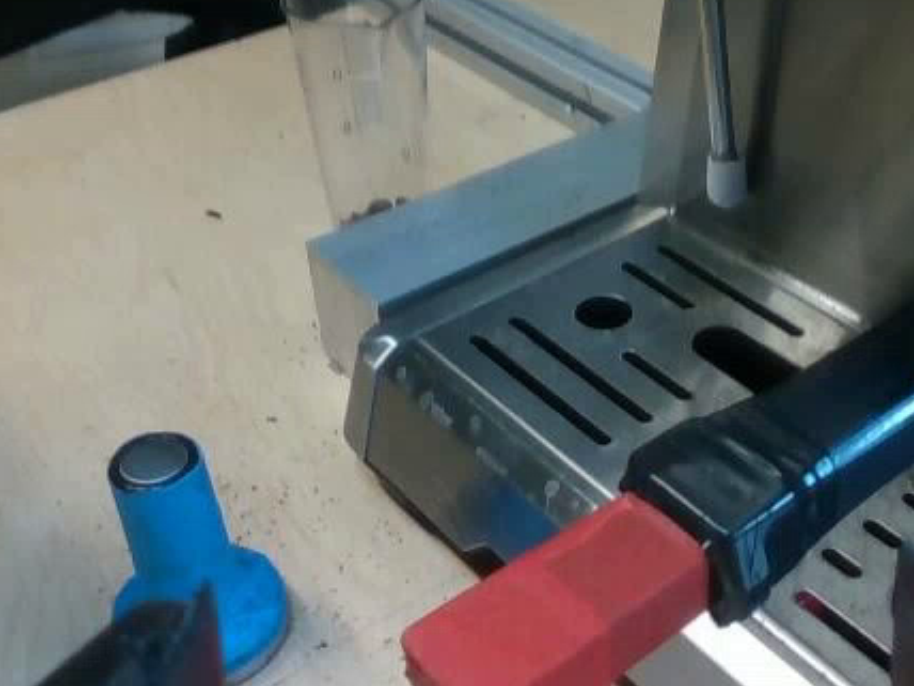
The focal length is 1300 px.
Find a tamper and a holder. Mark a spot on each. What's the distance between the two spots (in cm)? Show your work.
Tamper: at (193, 563), depth ≈ 36.3 cm
Holder: at (870, 415), depth ≈ 22.6 cm
Offset across the image ≈ 16.0 cm
Depth offset = 36.3 - 22.6 = 13.7 cm
Distance = sqrt(offset across the image^2 + depth offset^2) = sqrt(16.0^2 + 13.7^2) = 21.1 cm
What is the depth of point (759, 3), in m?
0.396
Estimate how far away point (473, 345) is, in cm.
41.2
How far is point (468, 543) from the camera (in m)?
0.394
